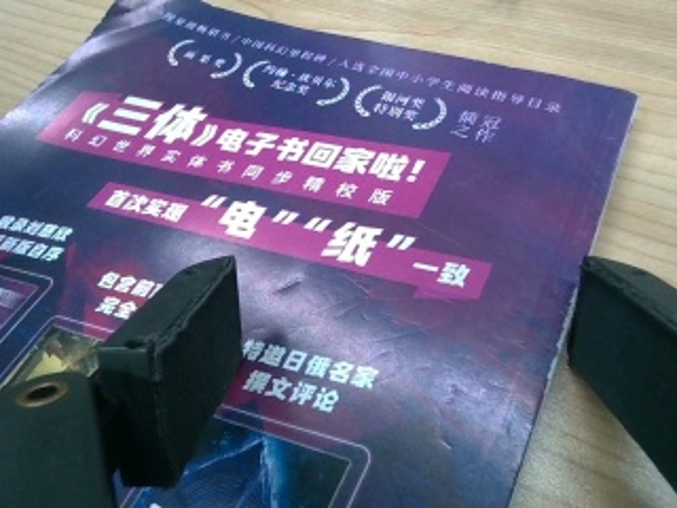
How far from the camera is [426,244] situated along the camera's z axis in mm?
110

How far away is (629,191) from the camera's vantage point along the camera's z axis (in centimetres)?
11.6

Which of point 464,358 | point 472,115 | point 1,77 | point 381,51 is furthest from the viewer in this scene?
point 1,77

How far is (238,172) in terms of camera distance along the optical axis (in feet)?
0.439

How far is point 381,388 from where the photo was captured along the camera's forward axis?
94mm

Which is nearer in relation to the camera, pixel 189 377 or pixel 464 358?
pixel 189 377

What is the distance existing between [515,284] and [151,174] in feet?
0.353

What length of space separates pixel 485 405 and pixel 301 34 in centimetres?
13.7

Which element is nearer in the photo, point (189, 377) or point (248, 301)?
point (189, 377)

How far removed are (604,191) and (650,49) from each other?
2.80 inches

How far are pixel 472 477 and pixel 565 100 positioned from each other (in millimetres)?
102

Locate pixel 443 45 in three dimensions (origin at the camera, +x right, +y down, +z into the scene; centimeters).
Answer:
(3.7, -7.4, 16.1)

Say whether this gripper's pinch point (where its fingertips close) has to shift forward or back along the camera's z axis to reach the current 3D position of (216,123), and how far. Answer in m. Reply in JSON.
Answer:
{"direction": "forward", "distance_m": 0.035}

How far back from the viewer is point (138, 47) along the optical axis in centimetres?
17.6

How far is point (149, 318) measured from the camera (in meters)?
0.071

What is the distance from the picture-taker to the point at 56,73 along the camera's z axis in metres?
0.176

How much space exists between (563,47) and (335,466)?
0.148 meters

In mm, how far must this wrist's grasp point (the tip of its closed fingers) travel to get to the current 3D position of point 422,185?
28

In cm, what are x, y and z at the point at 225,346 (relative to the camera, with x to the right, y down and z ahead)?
(-2.1, 1.7, 8.5)

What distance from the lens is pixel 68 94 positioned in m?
0.168

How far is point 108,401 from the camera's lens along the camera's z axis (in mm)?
65

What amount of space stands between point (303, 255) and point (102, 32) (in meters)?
0.139

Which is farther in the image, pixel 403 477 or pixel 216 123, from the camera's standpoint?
pixel 216 123

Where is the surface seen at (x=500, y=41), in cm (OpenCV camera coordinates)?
(5.7, -7.5, 15.8)

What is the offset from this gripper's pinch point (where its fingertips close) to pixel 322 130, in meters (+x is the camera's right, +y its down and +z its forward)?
(-0.020, -0.045, 0.025)

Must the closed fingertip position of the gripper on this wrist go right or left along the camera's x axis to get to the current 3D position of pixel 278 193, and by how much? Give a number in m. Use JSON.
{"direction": "left", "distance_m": 0.032}

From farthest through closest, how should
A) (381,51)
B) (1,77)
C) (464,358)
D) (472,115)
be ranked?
(1,77)
(381,51)
(472,115)
(464,358)
